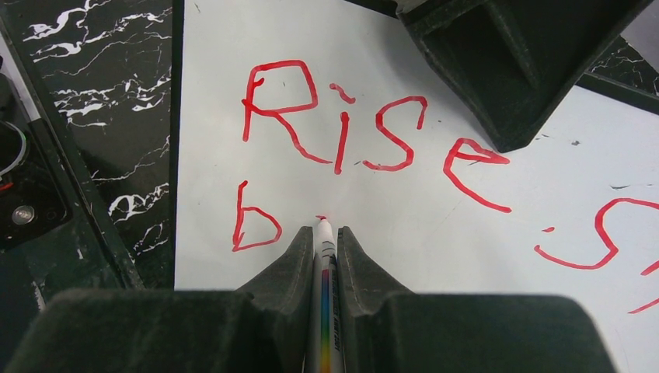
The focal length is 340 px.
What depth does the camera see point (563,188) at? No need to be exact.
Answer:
16 cm
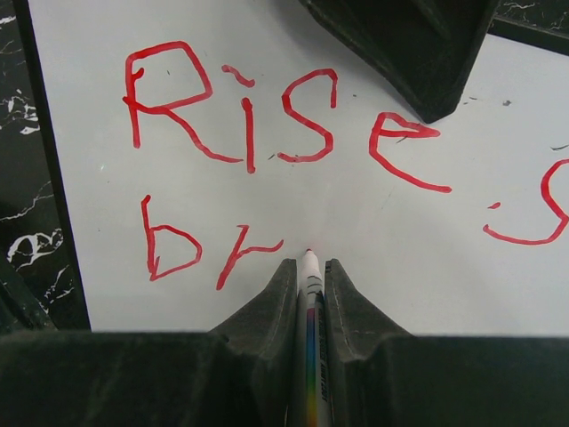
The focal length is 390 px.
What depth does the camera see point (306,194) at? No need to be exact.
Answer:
18 cm
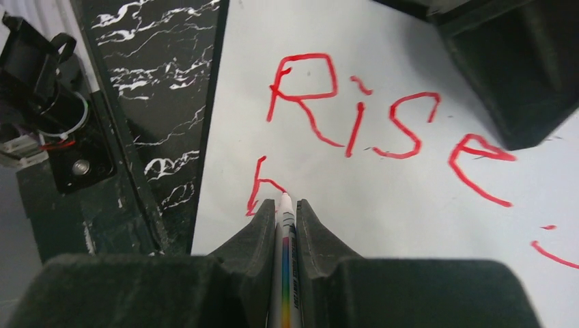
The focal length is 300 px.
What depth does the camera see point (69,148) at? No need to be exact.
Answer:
37 cm
